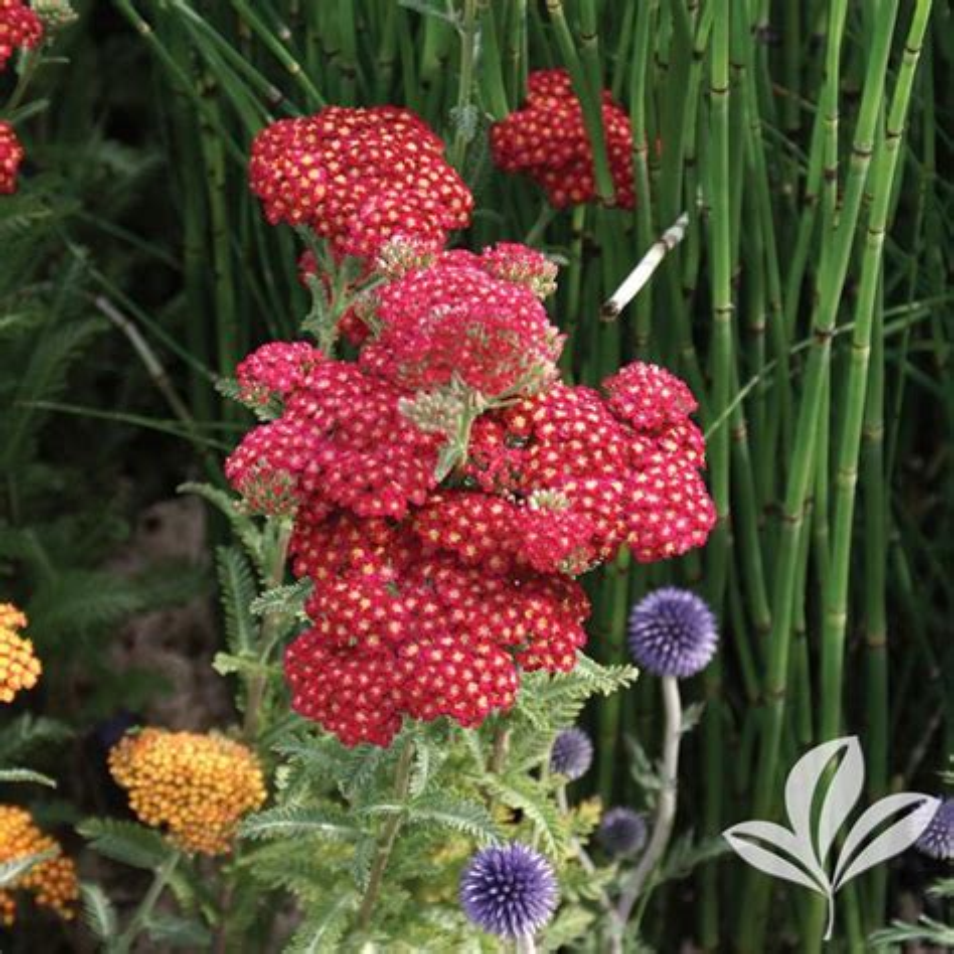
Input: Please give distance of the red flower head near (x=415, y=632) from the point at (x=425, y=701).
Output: 0.03 metres.
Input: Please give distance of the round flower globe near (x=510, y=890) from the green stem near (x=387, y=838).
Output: 0.06 metres.
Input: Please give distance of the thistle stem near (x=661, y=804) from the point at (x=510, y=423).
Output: 0.28 metres.
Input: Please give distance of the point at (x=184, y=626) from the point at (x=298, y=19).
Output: 0.52 metres.
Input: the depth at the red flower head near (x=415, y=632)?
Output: 1.10 metres.
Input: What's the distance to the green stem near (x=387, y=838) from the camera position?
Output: 1.23 metres.
